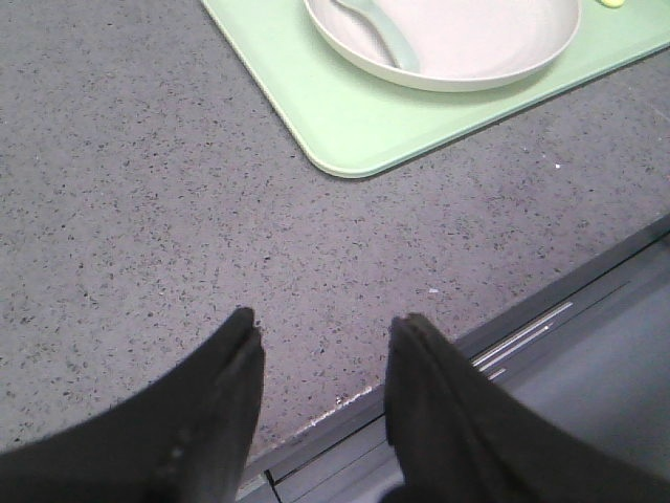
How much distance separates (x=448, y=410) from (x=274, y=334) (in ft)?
0.69

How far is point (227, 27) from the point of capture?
16.41 inches

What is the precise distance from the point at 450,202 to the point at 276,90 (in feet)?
0.51

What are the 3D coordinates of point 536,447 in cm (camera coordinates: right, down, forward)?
(2.7, 2.9, 6.9)

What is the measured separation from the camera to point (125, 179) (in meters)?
0.34

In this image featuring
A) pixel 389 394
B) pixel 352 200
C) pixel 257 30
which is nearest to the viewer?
pixel 389 394

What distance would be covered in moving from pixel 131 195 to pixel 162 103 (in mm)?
84

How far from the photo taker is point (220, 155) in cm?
35.4

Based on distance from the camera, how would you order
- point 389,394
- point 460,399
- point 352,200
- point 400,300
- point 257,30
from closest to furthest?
point 460,399
point 389,394
point 400,300
point 352,200
point 257,30

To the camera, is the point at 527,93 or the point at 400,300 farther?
the point at 527,93

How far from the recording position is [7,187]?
0.33 meters

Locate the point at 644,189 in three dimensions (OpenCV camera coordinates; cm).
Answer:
(20.9, -2.6, 35.0)

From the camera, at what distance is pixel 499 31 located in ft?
1.41

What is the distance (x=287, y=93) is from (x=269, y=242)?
12.8 cm

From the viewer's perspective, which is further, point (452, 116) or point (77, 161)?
point (452, 116)

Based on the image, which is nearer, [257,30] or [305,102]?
[305,102]

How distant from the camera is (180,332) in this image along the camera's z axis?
0.934 feet

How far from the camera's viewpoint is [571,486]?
0.06 metres

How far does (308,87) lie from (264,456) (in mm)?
258

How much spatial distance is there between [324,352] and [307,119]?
172 mm

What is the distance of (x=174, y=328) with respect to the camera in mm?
286

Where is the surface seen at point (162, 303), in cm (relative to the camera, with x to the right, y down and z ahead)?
(-9.9, 4.3, 29.4)

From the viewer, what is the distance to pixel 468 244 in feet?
1.06
